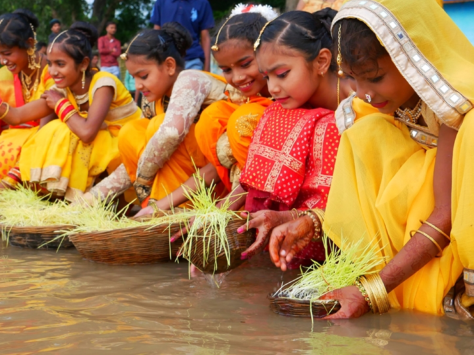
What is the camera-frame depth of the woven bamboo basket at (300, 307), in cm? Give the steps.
Edges: (269, 301), (340, 307)
Real span across the line of sight ≈ 27.3 cm
Span in the image = √((340 − 269)² + (307 − 301)²) = 71 px
Focal length ≈ 600 px
Depth = focal length × real span ÷ span in the image = 600 × 27.3 ÷ 71 = 230.7 cm
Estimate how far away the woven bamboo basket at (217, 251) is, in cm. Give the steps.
Edges: (192, 240), (254, 240)
Real span across the line of sight ≈ 28.9 cm
Span in the image = 254 − 192 = 62 px
Depth = focal length × real span ÷ span in the image = 600 × 28.9 ÷ 62 = 279.7 cm
